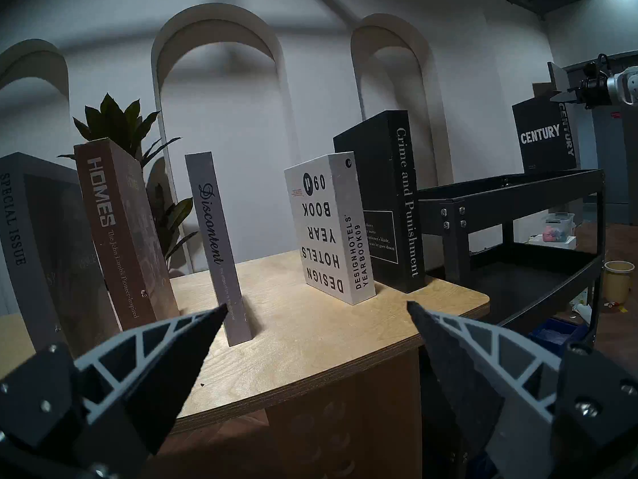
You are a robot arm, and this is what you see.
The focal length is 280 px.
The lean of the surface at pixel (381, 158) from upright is 1°.
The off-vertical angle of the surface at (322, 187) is 0°.
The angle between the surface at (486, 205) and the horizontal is 88°.
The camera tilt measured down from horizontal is 11°.
